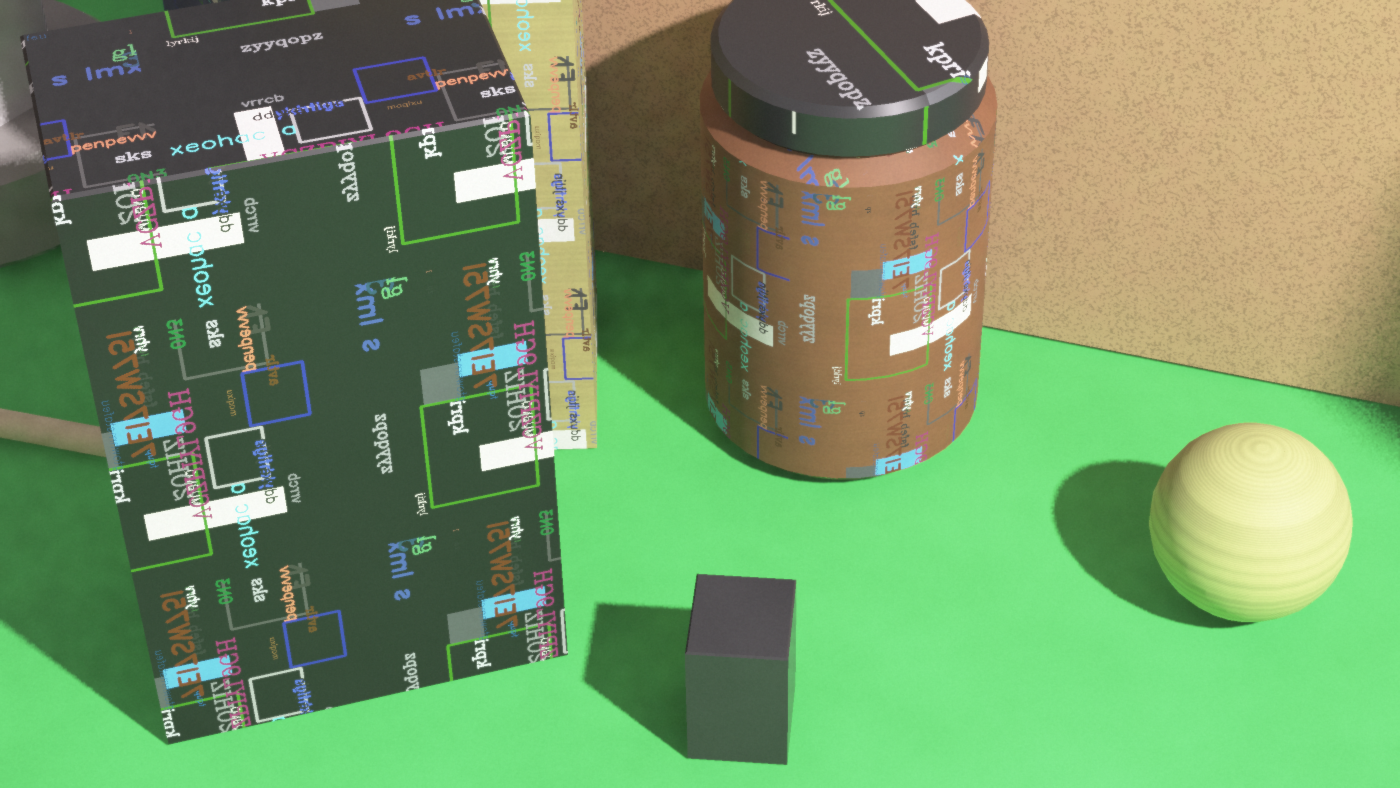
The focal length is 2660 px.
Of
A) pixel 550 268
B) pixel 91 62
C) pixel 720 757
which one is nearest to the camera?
pixel 91 62

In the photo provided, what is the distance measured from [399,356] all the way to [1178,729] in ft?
0.685

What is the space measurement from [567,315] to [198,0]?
193 millimetres

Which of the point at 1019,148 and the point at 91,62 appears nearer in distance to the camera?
the point at 91,62

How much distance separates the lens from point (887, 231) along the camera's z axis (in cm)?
64.8

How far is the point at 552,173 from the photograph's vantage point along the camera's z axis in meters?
0.659

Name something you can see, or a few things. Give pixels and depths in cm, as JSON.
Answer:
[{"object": "ball", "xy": [1250, 522], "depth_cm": 63.3}, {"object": "box", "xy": [310, 344], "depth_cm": 57.6}]

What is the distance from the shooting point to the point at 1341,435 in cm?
71.8

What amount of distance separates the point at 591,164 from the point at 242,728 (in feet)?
0.676

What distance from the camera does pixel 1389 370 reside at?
2.356 ft

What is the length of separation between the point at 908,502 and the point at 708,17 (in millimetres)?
142

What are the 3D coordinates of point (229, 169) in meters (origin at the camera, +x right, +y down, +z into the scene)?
(-0.096, -0.046, 0.541)

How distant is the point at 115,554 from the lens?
2.266 feet

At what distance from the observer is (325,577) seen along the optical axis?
0.620 meters

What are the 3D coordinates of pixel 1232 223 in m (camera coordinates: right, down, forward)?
(0.141, -0.045, 0.705)

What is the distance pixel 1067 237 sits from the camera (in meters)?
0.725

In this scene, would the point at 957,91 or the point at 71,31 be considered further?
the point at 957,91

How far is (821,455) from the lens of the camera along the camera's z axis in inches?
27.38
